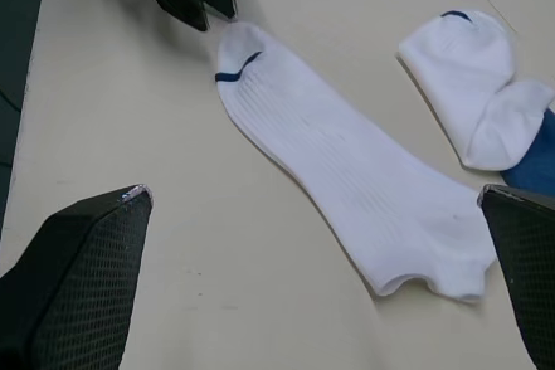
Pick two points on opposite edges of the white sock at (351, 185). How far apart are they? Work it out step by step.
True size ≈ 19.1 cm
Edges: (218, 84), (484, 287)
Size in the image = √((484 - 218)² + (287 - 84)²) = 335 px
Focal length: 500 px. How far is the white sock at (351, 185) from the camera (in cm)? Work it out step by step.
Depth = focal length · true size / size in the image = 500 · 19.1 / 335 = 28.5 cm
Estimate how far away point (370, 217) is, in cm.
26.3
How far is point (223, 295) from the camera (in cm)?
22.1
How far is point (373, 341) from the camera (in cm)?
21.9
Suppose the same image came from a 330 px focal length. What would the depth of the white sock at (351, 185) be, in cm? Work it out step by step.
Depth = focal length · true size / size in the image = 330 · 19.1 / 335 = 18.8 cm
